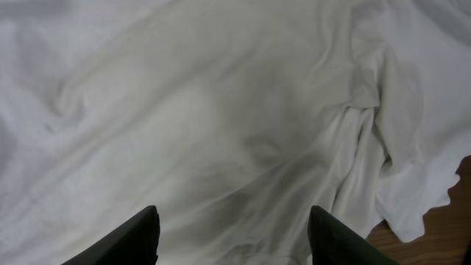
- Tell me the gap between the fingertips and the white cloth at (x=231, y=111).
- approximately 0.126 metres
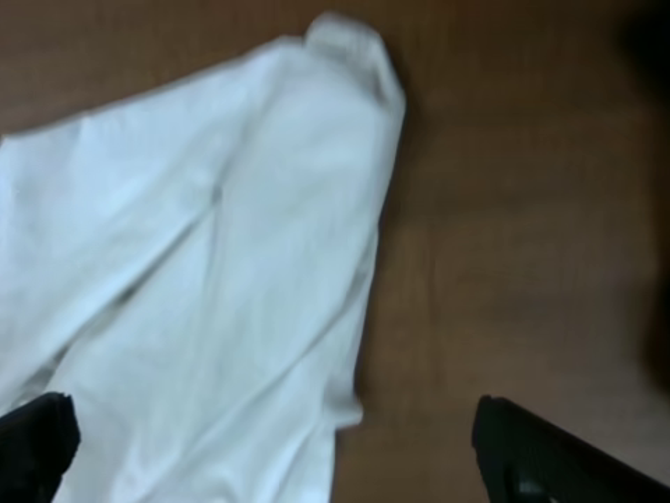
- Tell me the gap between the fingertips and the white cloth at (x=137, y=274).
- approximately 0.198 metres
